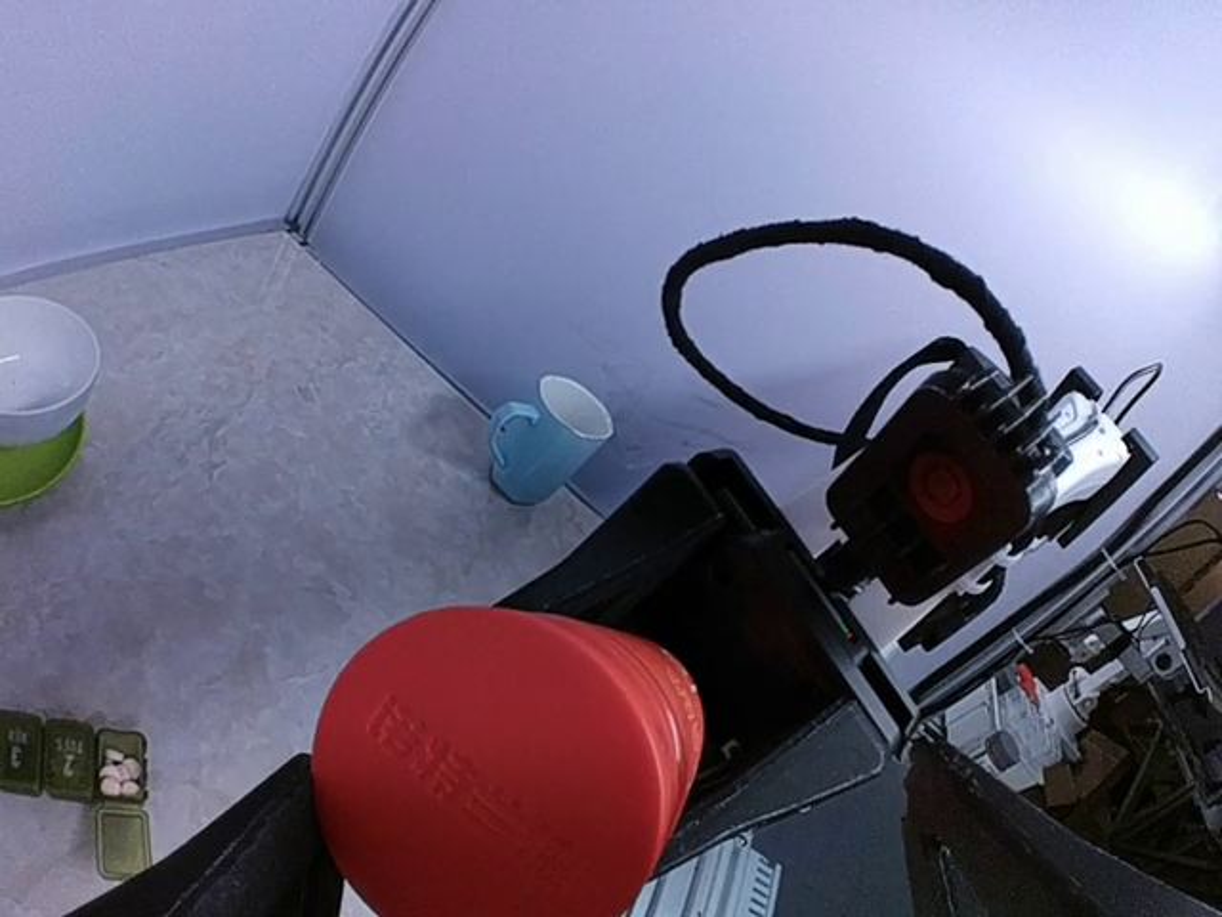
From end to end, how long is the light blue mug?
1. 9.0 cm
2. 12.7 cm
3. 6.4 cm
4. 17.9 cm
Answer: 2. 12.7 cm
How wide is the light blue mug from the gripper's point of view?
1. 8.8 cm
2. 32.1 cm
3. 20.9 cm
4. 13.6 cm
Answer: 1. 8.8 cm
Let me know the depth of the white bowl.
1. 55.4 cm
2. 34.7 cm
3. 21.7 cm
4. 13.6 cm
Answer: 2. 34.7 cm
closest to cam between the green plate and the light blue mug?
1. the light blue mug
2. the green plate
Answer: 2. the green plate
